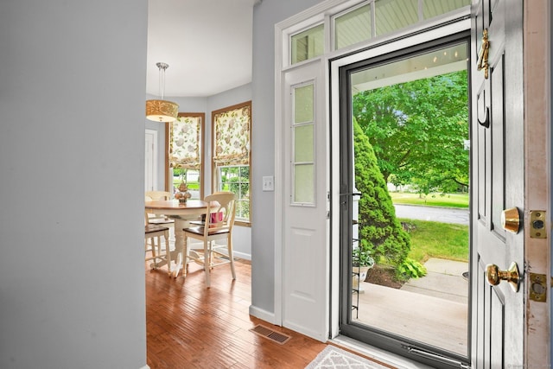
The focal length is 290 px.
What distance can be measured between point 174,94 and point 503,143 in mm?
5104

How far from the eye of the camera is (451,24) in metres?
1.56

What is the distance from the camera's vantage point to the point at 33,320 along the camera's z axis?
1.29 m

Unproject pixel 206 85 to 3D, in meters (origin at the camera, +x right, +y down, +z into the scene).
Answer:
(-1.11, -1.58, 4.56)

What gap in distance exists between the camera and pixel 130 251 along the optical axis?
1601mm

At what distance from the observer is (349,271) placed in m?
2.13

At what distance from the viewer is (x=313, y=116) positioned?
6.95 feet

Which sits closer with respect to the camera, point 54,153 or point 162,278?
point 54,153

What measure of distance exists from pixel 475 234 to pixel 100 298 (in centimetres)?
195

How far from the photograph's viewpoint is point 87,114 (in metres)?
1.44

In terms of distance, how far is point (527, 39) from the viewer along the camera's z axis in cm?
55

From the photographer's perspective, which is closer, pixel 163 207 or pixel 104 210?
pixel 104 210

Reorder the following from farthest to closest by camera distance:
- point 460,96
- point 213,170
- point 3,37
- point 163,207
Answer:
point 213,170 > point 163,207 > point 460,96 > point 3,37

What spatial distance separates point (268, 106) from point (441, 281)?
2307 mm

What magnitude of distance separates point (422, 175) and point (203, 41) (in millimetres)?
2764

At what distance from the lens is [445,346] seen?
1.90m

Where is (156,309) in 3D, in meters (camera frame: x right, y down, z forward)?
(-1.08, 1.13, 2.58)

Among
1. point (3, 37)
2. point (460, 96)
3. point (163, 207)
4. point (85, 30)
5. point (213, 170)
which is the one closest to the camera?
point (3, 37)

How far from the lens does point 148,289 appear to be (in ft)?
10.1

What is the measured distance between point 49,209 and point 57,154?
0.86ft

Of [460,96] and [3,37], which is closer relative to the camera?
[3,37]

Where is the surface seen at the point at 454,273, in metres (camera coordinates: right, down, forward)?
(1.73, 0.86, 2.77)

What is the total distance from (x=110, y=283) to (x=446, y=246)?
2.86m
